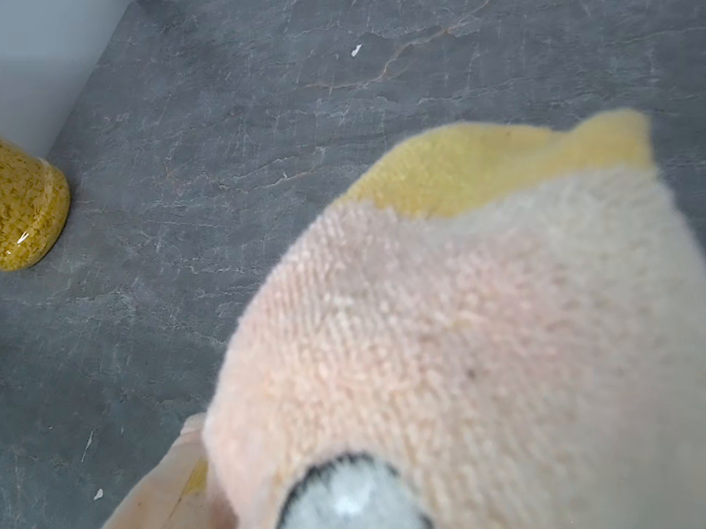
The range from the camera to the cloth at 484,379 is 0.055 m.
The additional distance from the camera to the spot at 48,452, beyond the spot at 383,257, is 0.295 m.
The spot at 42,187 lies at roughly 0.459 m from the camera.
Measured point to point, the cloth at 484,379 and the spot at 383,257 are 0.023 m apart.
